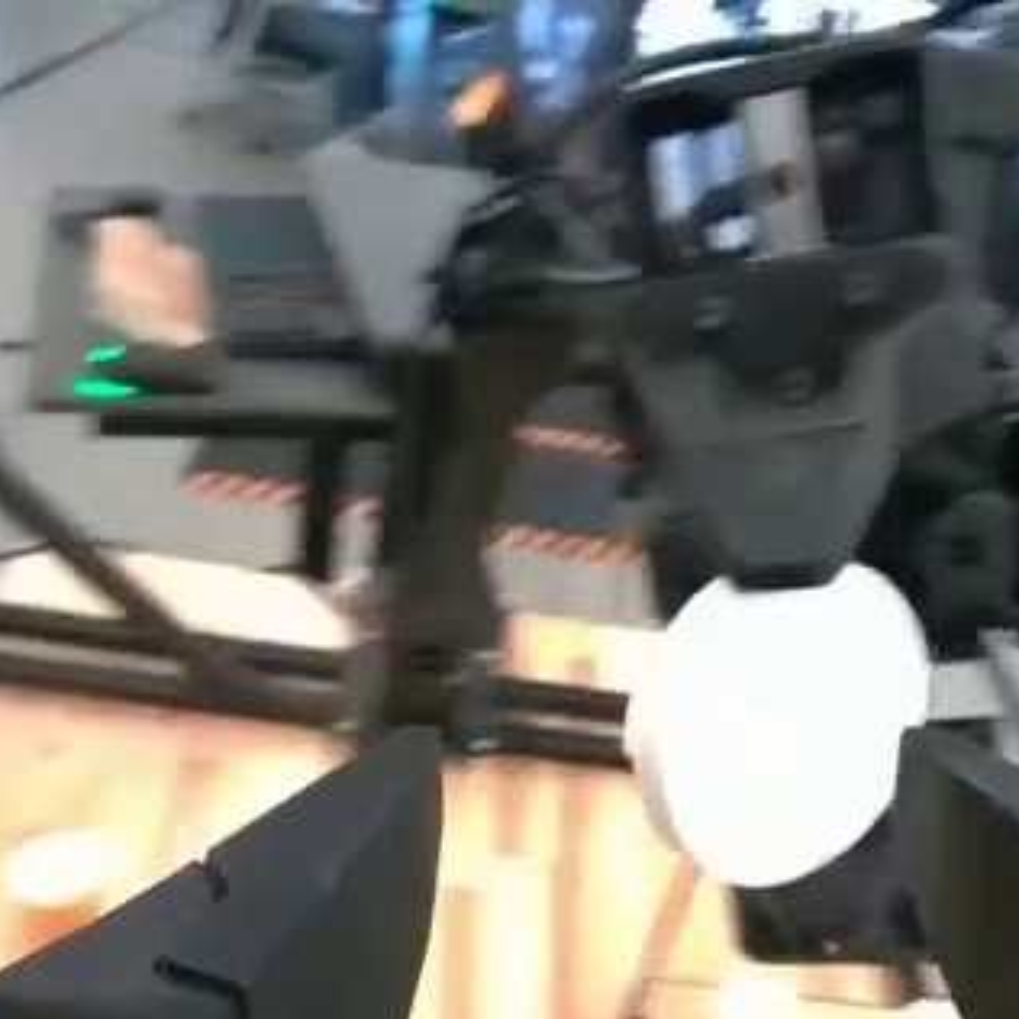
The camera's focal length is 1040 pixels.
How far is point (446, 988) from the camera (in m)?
0.666
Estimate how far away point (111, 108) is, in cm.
407.0
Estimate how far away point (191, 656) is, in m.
0.771
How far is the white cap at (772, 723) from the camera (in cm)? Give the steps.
Physical size ≈ 4.4 cm
Endpoints: (702, 865), (852, 565)
Size in the image = √((852 − 702)² + (865 − 565)²) = 335 px
Distance from the camera = focal length × physical size ÷ size in the image = 1040 × 4.4 ÷ 335 = 13.7 cm
